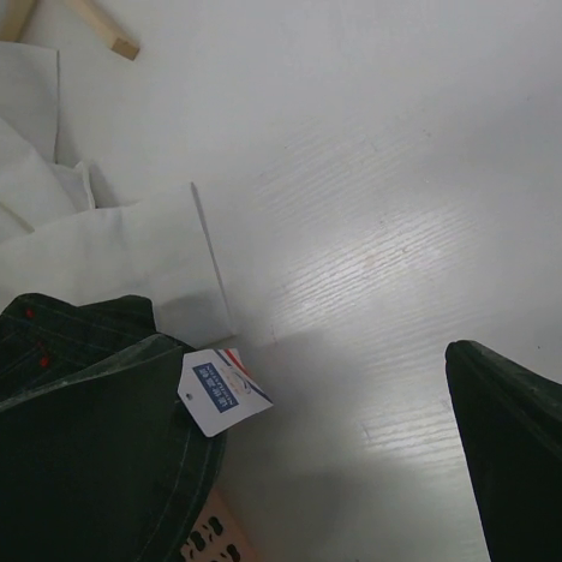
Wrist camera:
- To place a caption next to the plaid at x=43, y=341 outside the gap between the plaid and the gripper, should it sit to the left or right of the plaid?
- left
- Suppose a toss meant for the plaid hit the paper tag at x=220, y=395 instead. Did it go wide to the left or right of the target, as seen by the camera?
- right
